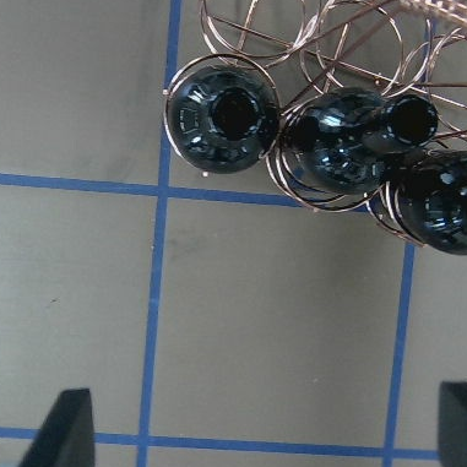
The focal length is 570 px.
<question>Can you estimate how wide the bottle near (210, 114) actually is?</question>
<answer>Just about 3.0 in.</answer>
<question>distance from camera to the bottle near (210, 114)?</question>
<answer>Around 13.8 in.</answer>
